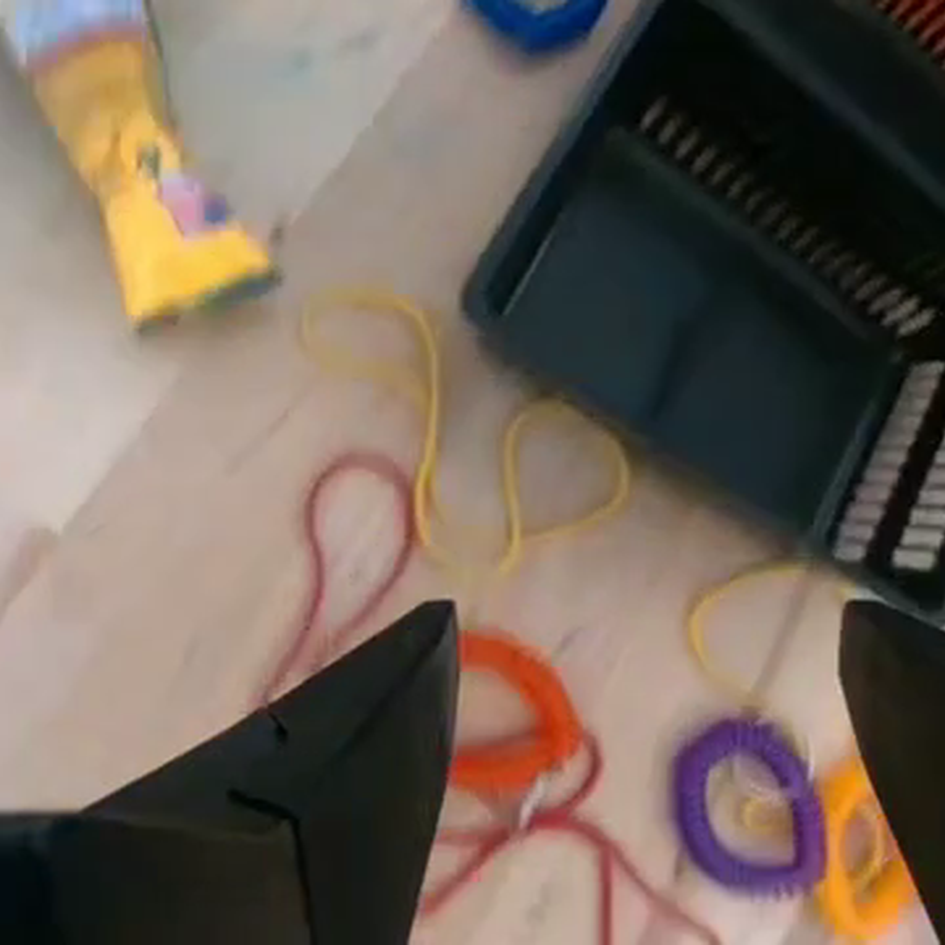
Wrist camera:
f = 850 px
To bring the jaws onto the black basket at (746, 279) vertically in the wrist view, the gripper should travel 23 millimeters up.
To bring the jaws onto the purple coil at (738, 736) vertically in the wrist view, the gripper should travel 101 millimeters down.
To bring the jaws onto the orange coil at (494, 770) vertically in the wrist view, the gripper should travel 96 millimeters down.
The off-center distance of the black basket at (746, 279) from the gripper centerline is 47 millimeters to the right.
Seen from the wrist camera, the orange coil at (494, 770) is offset from the fingertips by 30 millimeters to the left.
Relative to my fingers, the purple coil at (738, 736) is on my right.
Ignoring sideways offset, the purple coil at (738, 736) is ahead of the fingertips along the gripper's axis by 114 millimeters.
Along the gripper's pointing direction, the black basket at (746, 279) lies ahead of the fingertips by 183 millimeters.
